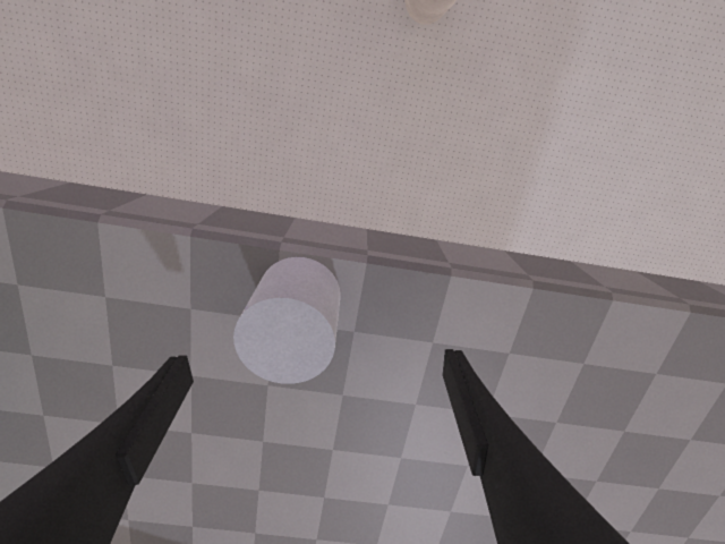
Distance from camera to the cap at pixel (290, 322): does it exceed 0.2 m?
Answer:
no
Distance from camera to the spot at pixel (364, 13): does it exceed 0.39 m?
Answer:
yes
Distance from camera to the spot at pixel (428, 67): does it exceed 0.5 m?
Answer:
yes
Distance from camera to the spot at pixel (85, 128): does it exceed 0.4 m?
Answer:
yes
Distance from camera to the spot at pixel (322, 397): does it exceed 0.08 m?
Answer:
yes
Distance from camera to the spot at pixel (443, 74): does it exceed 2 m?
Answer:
no
